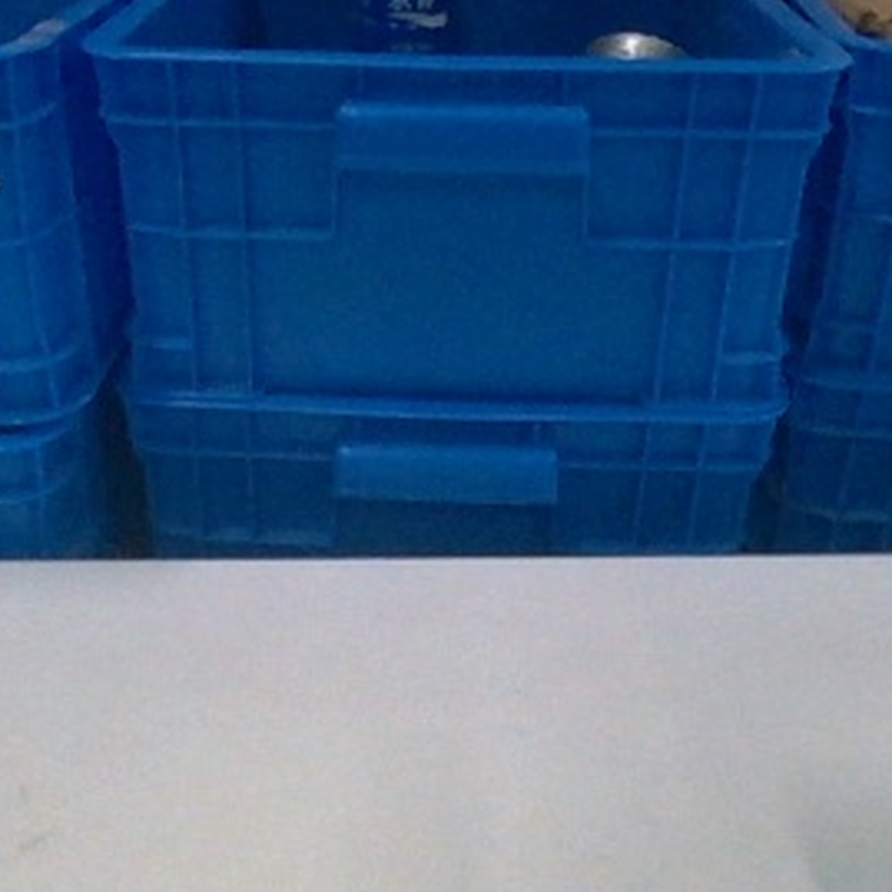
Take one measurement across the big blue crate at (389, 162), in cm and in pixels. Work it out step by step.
Actual span ≈ 29.1 cm
Edges: (121, 162), (807, 162)
Span in the image = 807 - 121 = 686 px
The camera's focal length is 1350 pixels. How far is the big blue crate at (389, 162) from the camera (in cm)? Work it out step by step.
Distance = focal length · actual span / span in the image = 1350 · 29.1 / 686 = 57.3 cm
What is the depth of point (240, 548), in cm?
66.9
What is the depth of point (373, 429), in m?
0.625
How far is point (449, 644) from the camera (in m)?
0.546
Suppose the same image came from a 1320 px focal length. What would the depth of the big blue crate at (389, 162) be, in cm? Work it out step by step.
Distance = focal length · actual span / span in the image = 1320 · 29.1 / 686 = 56.0 cm
